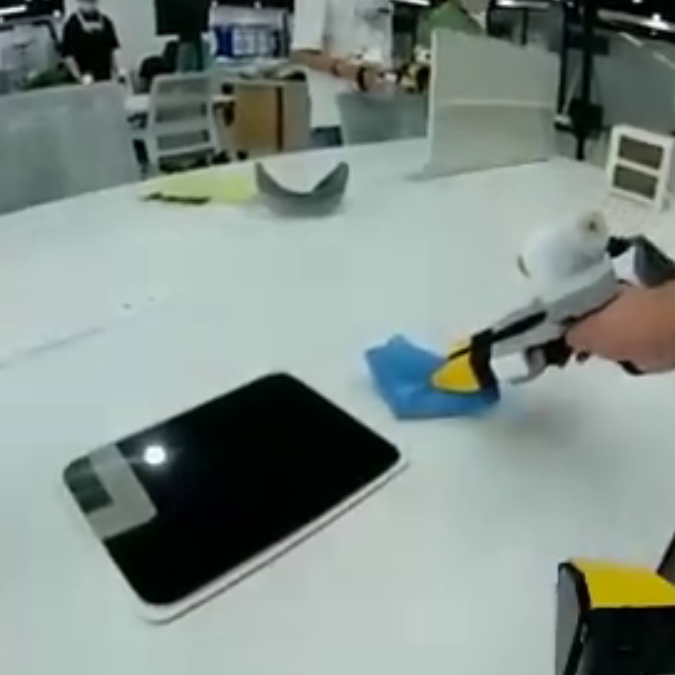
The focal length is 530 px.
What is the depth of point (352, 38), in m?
1.583
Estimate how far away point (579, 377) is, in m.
0.492
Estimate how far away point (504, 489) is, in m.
0.372
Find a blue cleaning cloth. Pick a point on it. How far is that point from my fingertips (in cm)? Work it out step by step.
Where the fingertips would meet: at (250, 540), depth ≈ 12.4 cm
Blue cleaning cloth: at (404, 367), depth ≈ 46.6 cm
Forward = object depth - fingertip depth = 46.6 - 12.4 = 34.2 cm
Right of the fingertips ≈ 13.3 cm
Down from the fingertips ≈ -2.3 cm
Distance = sqrt(forward^2 + right^2 + down^2) = sqrt(34.2^2 + 13.3^2 + (-2.3)^2) = 36.8 cm
